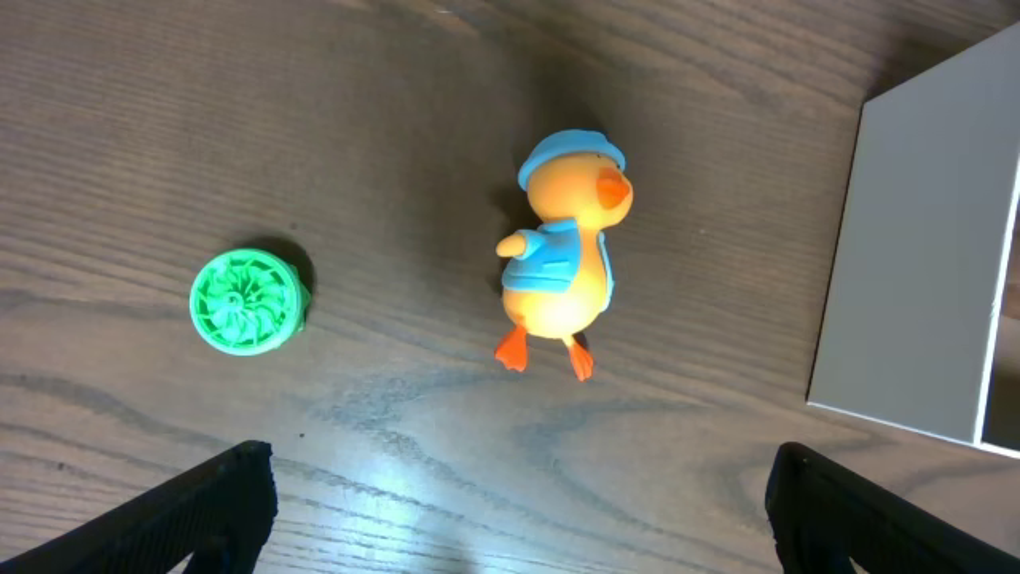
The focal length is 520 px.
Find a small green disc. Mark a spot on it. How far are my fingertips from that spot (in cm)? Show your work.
Where the fingertips would meet: pixel (508, 471), depth: about 9.5 cm
Small green disc: pixel (249, 294), depth: about 25.0 cm
Forward = object depth - fingertip depth = 25.0 - 9.5 = 15.5 cm
Right of the fingertips: about -12.7 cm
Down from the fingertips: about -3.1 cm
Distance = sqrt(forward^2 + right^2 + down^2) = sqrt(15.5^2 + (-12.7)^2 + (-3.1)^2) = 20.3 cm
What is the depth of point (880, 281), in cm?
26.5
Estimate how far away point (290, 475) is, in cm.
27.1
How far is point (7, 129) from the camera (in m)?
0.27
